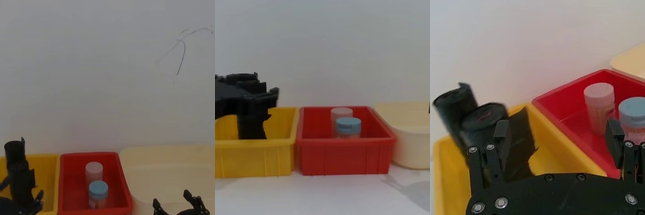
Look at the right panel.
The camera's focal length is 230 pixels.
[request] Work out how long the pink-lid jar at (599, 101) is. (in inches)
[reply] 4
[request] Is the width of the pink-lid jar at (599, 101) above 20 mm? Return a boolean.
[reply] True
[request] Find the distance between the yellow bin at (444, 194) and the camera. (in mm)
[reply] 279
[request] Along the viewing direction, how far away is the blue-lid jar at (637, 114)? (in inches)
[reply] 12
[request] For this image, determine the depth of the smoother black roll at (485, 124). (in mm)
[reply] 206
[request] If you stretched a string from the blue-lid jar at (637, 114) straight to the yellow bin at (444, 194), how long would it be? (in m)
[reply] 0.27
